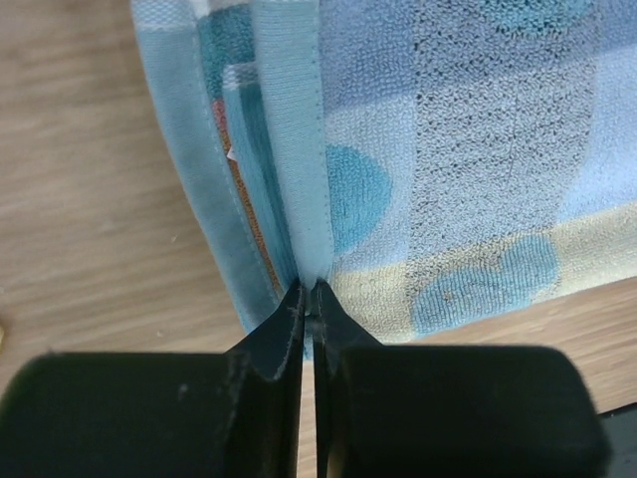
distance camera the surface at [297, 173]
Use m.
roughly 0.119 m
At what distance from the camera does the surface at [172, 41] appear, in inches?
roughly 4.0 in
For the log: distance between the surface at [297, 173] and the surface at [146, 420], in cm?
roughly 9.6 cm
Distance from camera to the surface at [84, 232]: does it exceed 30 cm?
no
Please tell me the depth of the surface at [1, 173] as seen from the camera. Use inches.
roughly 4.4 in
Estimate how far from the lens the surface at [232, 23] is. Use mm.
roughly 104 mm
